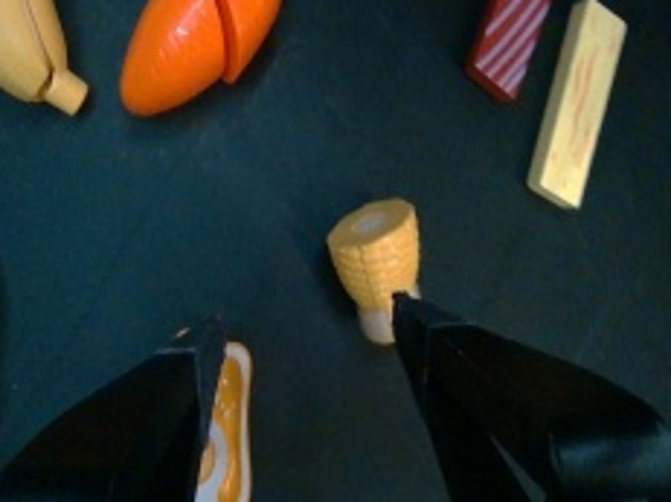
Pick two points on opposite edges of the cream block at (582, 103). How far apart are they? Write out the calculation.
Physical size ≈ 3.0 cm
Edge pixels: (550, 95), (604, 109)
Size in the image = √((604 - 550)² + (109 - 95)²) = 56 px
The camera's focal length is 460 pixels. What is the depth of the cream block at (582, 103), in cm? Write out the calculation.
Depth = focal length × physical size / size in the image = 460 × 3.0 / 56 = 24.6 cm
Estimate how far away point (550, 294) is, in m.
0.25
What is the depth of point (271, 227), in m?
0.21
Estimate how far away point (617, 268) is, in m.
0.26
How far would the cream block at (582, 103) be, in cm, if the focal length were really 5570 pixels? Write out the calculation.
Depth = focal length × physical size / size in the image = 5570 × 3.0 / 56 = 298.4 cm
